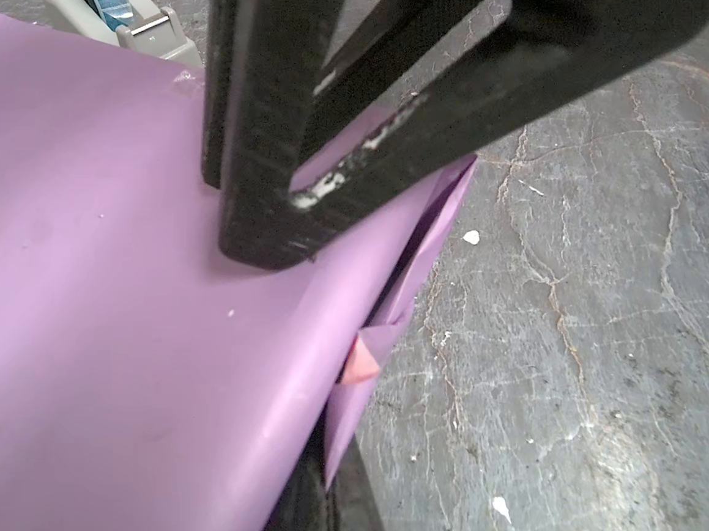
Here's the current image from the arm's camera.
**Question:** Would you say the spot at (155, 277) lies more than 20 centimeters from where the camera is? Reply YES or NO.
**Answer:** NO

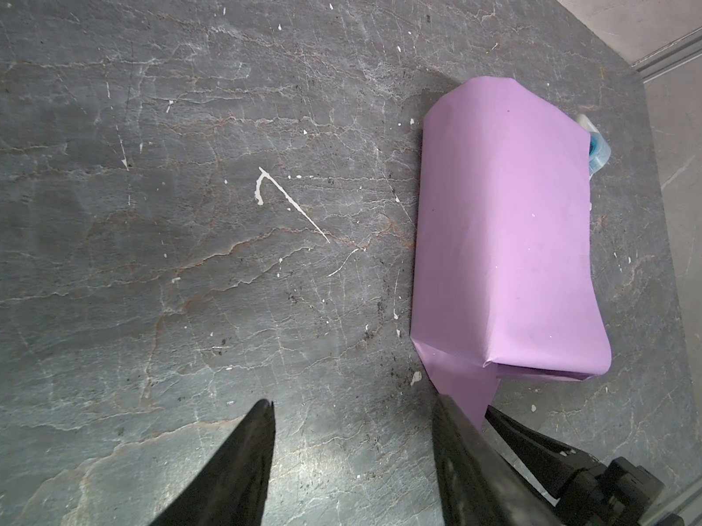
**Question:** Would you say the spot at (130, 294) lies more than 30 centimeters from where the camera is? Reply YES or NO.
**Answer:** NO

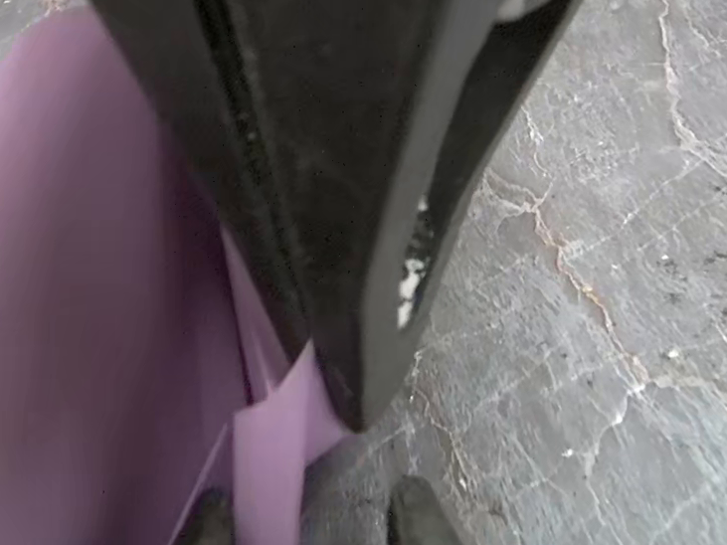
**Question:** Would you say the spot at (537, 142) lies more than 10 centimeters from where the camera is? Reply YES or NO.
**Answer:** YES

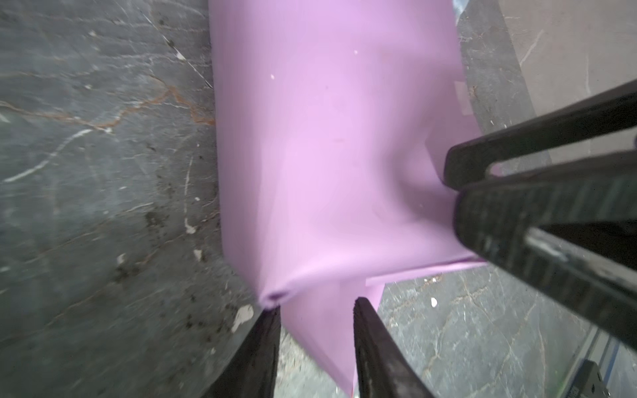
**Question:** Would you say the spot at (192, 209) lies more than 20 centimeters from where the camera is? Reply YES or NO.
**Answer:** NO

